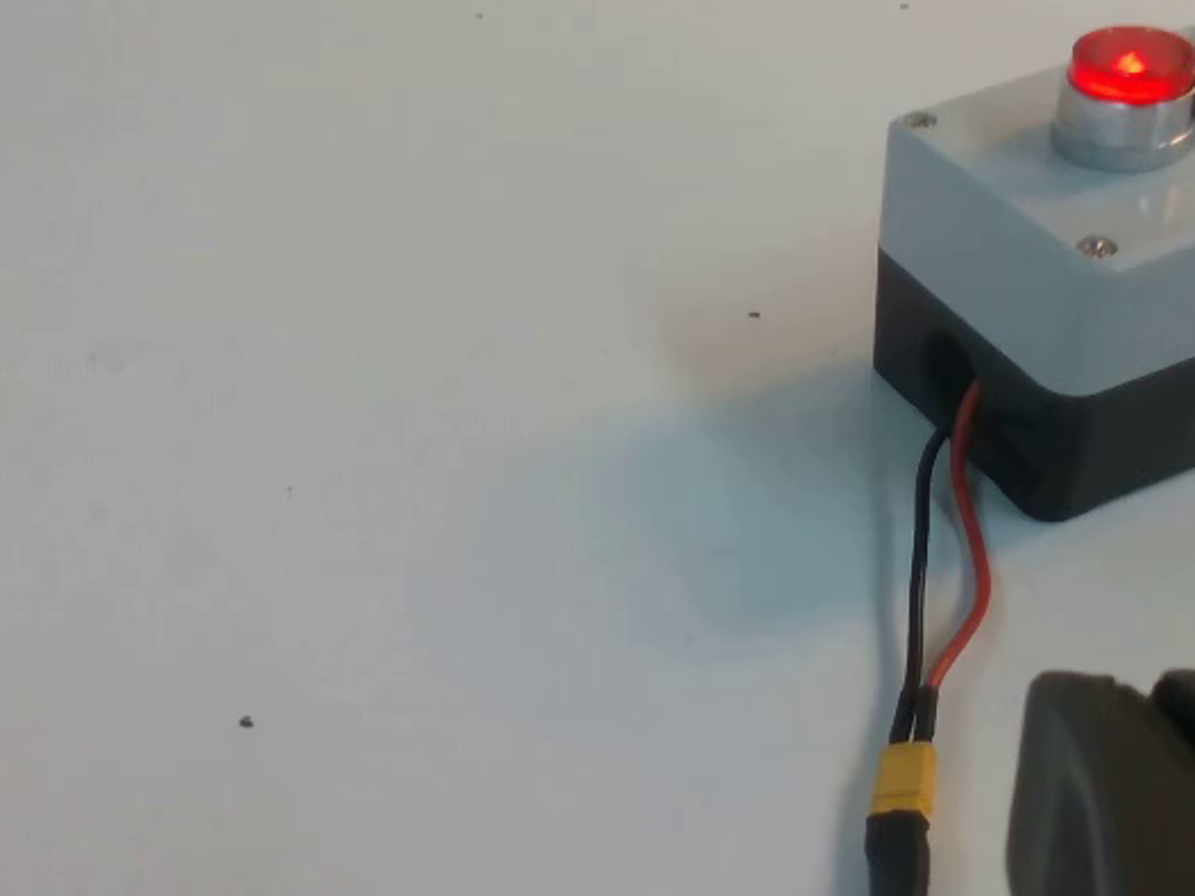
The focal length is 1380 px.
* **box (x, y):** (x=1155, y=266)
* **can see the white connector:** no
